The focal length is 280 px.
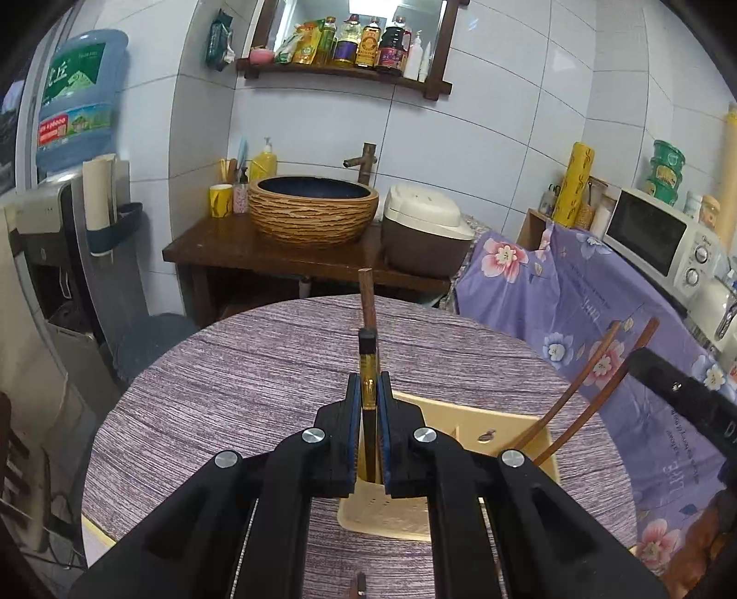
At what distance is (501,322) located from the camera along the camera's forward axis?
71.3cm

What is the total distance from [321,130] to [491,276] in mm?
771

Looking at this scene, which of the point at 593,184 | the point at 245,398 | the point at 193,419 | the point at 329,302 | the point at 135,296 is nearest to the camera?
the point at 193,419

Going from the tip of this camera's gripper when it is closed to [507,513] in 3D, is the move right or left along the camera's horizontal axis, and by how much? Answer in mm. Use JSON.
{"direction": "right", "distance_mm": 33}

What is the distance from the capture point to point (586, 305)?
715mm

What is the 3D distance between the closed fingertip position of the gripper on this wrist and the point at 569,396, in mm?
156

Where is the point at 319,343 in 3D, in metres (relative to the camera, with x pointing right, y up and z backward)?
(-0.076, -0.052, -0.432)

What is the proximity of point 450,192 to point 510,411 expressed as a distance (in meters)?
0.910

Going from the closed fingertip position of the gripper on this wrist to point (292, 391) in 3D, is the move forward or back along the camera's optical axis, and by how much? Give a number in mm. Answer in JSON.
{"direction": "forward", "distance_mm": 216}

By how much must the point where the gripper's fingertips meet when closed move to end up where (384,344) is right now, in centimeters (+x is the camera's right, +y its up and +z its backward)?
(2.5, -2.3, -32.6)

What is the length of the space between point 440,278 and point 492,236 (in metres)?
0.224

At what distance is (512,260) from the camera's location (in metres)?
0.689

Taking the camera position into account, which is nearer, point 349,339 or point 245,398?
point 245,398

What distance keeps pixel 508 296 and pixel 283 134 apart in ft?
3.062

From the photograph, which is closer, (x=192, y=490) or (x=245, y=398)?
(x=192, y=490)

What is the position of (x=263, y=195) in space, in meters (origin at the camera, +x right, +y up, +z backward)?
(-0.259, 0.280, -0.620)

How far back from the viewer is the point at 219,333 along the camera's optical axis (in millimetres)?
402

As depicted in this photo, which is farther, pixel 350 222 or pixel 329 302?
pixel 350 222

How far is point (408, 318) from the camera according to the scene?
52.9 cm

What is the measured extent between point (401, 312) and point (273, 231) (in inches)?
15.39

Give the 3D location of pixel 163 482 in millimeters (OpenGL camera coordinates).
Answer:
(-219, -184, -198)

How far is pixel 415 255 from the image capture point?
2.149ft

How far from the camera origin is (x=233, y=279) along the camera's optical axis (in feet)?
2.907

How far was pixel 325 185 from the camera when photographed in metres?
0.884

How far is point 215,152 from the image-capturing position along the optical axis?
2.526 feet

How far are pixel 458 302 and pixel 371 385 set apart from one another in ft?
2.158

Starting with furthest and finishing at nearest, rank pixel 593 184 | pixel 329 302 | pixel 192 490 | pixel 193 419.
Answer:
pixel 593 184 > pixel 329 302 > pixel 193 419 > pixel 192 490
